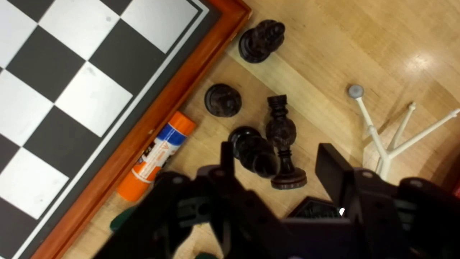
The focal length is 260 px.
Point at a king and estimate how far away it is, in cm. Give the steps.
Pixel: (253, 149)
Endpoints: (242, 166), (266, 139)
Apparent size = √((266 - 242)² + (166 - 139)²) = 36 px
True size ≈ 2.5 cm
Distance = focal length × true size / apparent size = 260 × 2.5 / 36 = 18.1 cm
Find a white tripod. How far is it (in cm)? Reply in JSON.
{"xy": [377, 140], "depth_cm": 22.7}
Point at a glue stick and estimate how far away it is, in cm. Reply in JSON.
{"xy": [154, 155], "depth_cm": 20.7}
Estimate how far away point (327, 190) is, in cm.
15.4
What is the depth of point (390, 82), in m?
0.244
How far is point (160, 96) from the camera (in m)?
0.203
